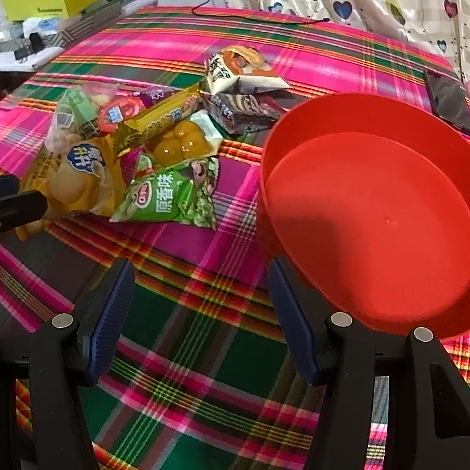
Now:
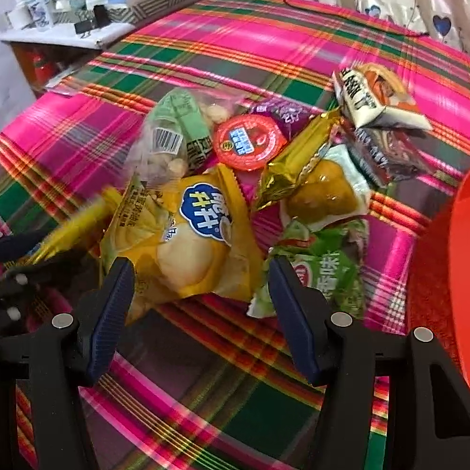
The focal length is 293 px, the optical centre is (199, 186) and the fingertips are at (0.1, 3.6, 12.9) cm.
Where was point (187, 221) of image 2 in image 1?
[69, 162]
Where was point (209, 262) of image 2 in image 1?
[82, 187]
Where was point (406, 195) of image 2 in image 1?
[261, 140]
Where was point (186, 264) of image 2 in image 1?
[66, 188]
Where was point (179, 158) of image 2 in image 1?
[72, 131]
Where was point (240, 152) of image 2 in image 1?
[113, 122]
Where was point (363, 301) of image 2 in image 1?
[212, 215]
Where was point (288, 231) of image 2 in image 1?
[139, 164]
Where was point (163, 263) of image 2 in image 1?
[50, 188]
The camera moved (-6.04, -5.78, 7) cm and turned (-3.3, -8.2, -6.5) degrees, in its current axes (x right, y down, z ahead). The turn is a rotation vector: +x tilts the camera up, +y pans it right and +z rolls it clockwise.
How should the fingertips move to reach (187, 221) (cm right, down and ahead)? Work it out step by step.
In image 1: (69, 162)
Lens distortion: large, but it has little effect on this depth
With the camera's turn undone = (69, 162) rotated by (3.3, 8.2, 6.5) degrees = (120, 135)
Parallax in y = 135 − 221 = -86 px
Pixels from centre = 135 − 186 = -51 px
Depth = (focal length × move down − pixels from centre × move ahead) ÷ parallax = (293 × (-5.78) − (-51) × 7) ÷ (-86) = (-1693.54 − (-357)) ÷ (-86) = -1336.54 ÷ (-86) = 15.5 cm
Right of the camera = (x − centre x) × depth ÷ focal length = (187 − 199) × 15.5 ÷ 293 = -0.6 cm
Down from the camera = (y − centre y) × depth ÷ focal length = (221 − 186) × 15.5 ÷ 293 = 1.9 cm
Offset = (right, down, depth) − fingertips = (-0.6, 1.9, 15.5) − (0.1, 3.6, 12.9) = (-0.7, -1.7, 2.6) cm
Between the fingers? no
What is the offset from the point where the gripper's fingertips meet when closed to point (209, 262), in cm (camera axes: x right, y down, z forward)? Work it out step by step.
In image 1: (82, 187)
Lens distortion: small
With the camera's turn undone = (82, 187) rotated by (3.3, 8.2, 6.5) degrees = (130, 160)
Parallax in y = 160 − 262 = -102 px
Pixels from centre = 160 − 186 = -26 px
Depth = (focal length × move down − pixels from centre × move ahead) ÷ parallax = (293 × (-5.78) − (-26) × 7) ÷ (-102) = (-1693.54 − (-182)) ÷ (-102) = -1511.54 ÷ (-102) = 14.8 cm
Right of the camera = (x − centre x) × depth ÷ focal length = (209 − 199) × 14.8 ÷ 293 = 0.5 cm
Down from the camera = (y − centre y) × depth ÷ focal length = (262 − 186) × 14.8 ÷ 293 = 3.8 cm
Offset = (right, down, depth) − fingertips = (0.5, 3.8, 14.8) − (0.1, 3.6, 12.9) = (0.4, 0.2, 1.9) cm
Between the fingers? no
